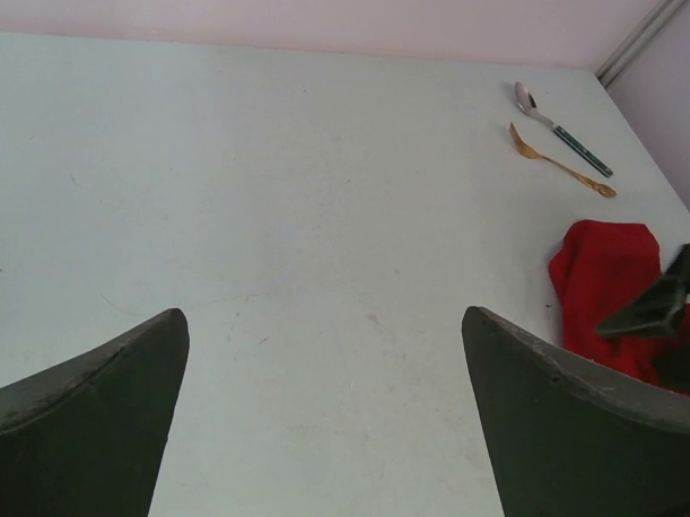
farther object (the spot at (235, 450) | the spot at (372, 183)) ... spot at (372, 183)
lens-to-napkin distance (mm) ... 620
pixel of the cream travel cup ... Not in this picture.
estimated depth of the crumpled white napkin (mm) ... Not found.
